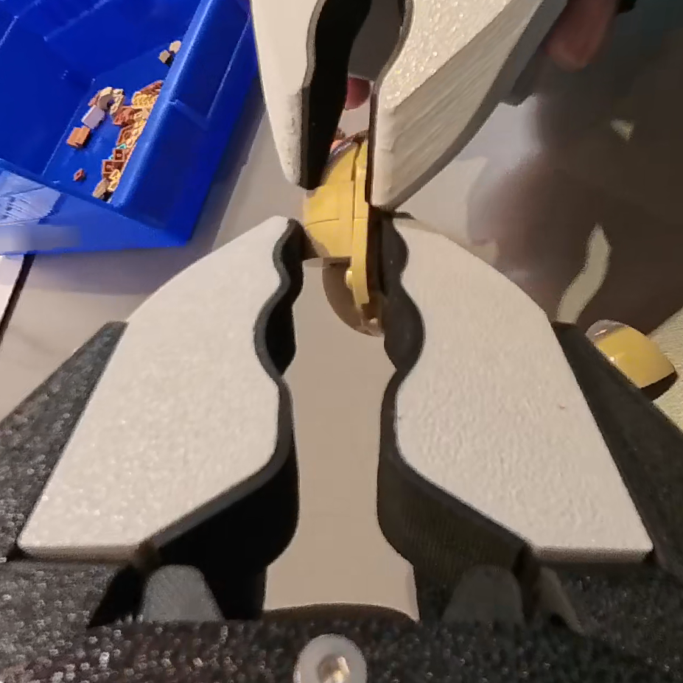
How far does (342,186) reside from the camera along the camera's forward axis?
0.406ft

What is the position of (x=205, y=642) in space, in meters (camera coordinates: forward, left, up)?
(0.055, 0.012, -0.025)

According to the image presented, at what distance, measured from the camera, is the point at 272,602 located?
0.20m

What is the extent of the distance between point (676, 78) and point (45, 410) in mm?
193

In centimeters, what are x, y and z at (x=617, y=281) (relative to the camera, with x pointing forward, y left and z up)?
(16.7, -7.8, 1.8)

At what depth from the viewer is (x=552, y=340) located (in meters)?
0.09

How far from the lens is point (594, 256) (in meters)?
0.17

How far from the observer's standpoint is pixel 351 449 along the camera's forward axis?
8.09 inches

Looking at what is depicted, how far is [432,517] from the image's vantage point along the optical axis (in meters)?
0.07

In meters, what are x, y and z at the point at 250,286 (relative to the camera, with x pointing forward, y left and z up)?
(0.101, 0.016, 0.010)

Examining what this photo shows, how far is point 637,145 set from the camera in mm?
175

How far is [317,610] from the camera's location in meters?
0.19

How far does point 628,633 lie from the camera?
0.196ft

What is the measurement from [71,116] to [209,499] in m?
0.55
